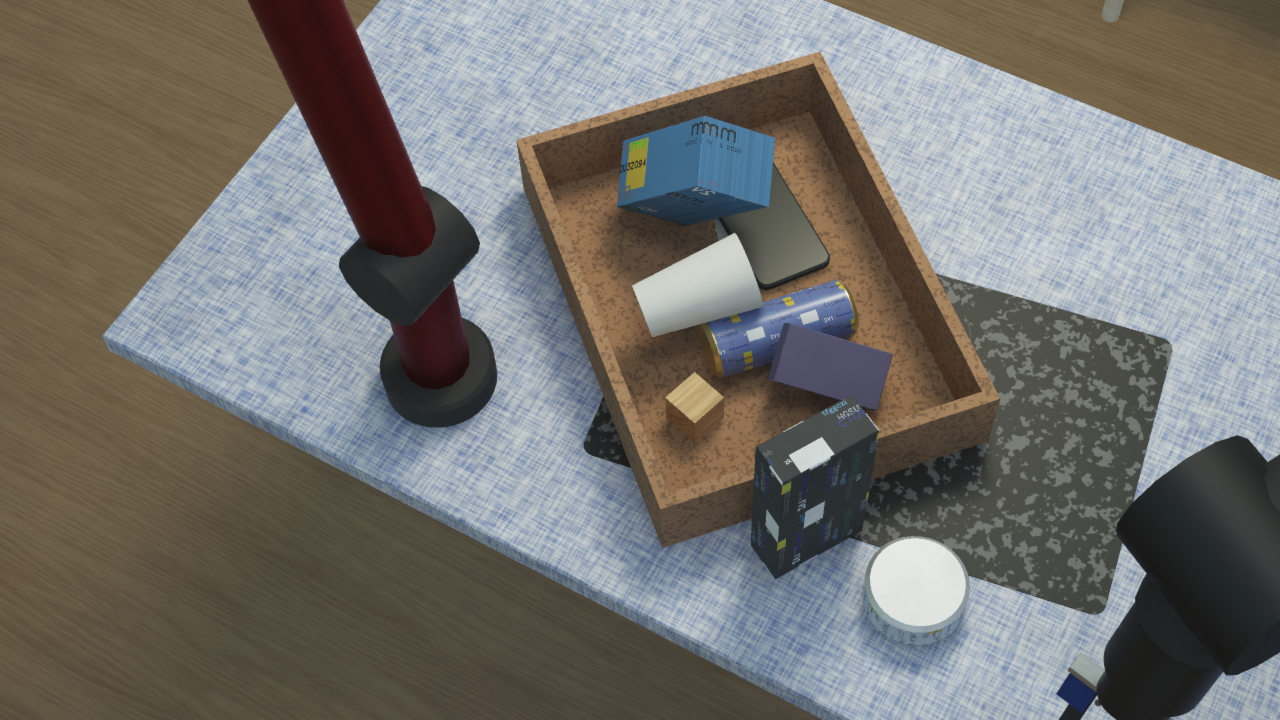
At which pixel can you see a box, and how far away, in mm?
(812,486), 1381 mm

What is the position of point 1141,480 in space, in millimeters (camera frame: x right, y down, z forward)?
(429, 103, 1536)

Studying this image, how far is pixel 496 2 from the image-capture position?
1.84 m

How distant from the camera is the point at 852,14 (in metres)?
1.81

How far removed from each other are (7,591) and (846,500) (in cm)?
144.3

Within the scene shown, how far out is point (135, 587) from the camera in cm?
243.5

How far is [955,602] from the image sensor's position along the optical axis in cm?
144.5

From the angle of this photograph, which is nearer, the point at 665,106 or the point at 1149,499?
the point at 1149,499

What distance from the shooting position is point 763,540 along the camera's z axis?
1470 millimetres

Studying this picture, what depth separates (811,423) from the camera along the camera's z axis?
137.0 centimetres

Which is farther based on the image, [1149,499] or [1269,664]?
[1269,664]

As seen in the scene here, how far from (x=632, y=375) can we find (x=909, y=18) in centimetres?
149.0

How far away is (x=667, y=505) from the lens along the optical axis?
1453 millimetres

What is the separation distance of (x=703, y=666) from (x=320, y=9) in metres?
1.34

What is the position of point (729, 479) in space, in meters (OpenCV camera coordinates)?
(0.073, 0.097, 1.464)

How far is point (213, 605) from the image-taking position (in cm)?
241.8

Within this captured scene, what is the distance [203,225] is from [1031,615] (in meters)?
0.84

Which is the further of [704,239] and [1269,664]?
[704,239]
